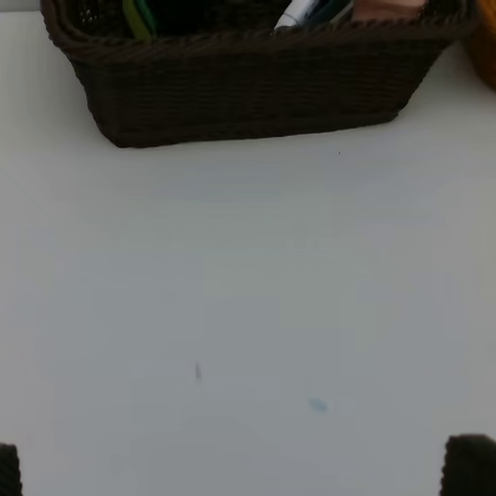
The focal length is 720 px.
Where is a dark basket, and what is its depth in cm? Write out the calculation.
Location: (237, 79)
Edge pixels: (76, 73), (425, 73)
Size in the image = 425 - 76 = 349 px
True size ≈ 25.3 cm
Distance = focal length · true size / size in the image = 720 · 25.3 / 349 = 52.2 cm
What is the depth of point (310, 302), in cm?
46.5
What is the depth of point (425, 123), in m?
0.592
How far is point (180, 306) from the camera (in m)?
0.457
